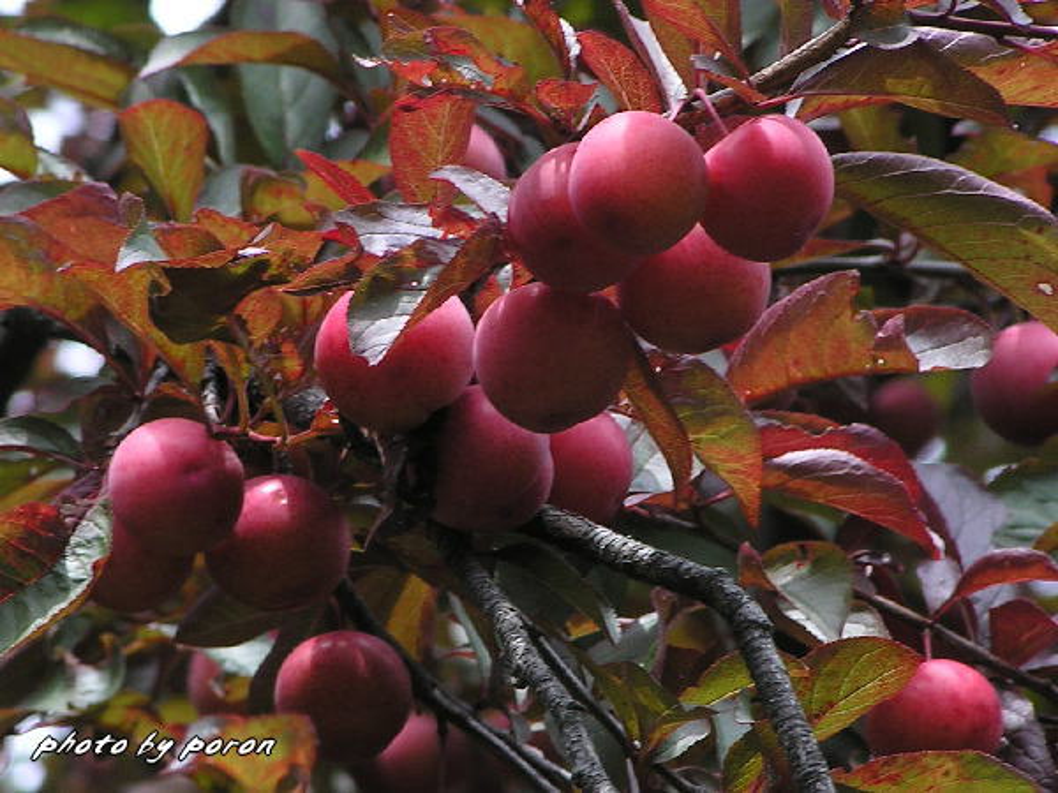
**The tree branch near (x=780, y=71) — depth?
A. 180.9 centimetres
B. 91.7 centimetres
C. 46.5 centimetres**
C.

